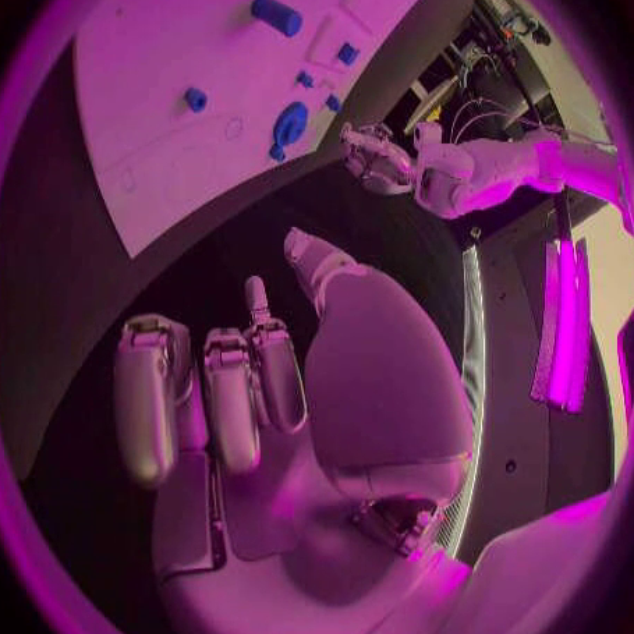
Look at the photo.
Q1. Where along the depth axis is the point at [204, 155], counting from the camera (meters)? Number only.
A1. 0.150

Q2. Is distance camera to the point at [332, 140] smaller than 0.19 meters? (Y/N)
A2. N

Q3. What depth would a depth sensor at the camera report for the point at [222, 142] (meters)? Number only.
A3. 0.158

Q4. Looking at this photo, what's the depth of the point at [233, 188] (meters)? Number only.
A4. 0.261

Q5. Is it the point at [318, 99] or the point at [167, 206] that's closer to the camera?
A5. point at [167, 206]

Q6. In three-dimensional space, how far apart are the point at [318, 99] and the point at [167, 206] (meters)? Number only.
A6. 0.251

